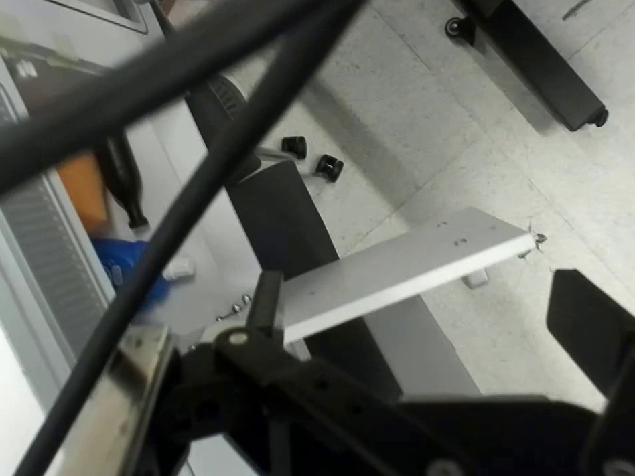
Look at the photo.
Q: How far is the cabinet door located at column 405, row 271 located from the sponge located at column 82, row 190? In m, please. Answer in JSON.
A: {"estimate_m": 0.282}
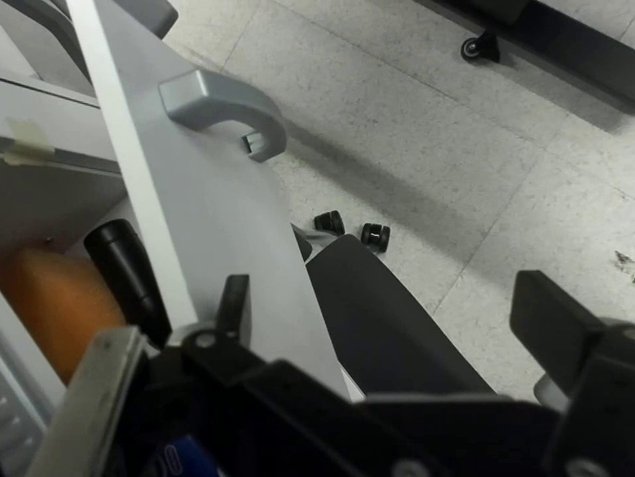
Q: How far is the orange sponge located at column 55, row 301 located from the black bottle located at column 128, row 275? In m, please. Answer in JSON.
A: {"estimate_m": 0.045}
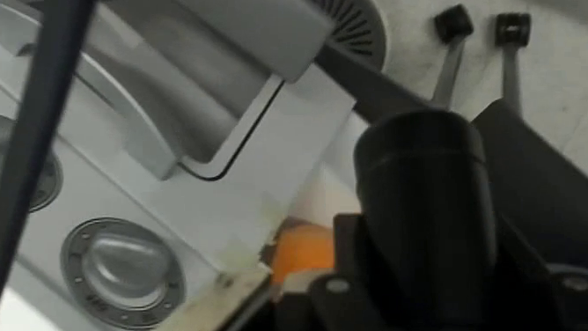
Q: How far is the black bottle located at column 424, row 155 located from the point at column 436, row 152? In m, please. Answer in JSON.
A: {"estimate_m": 0.003}
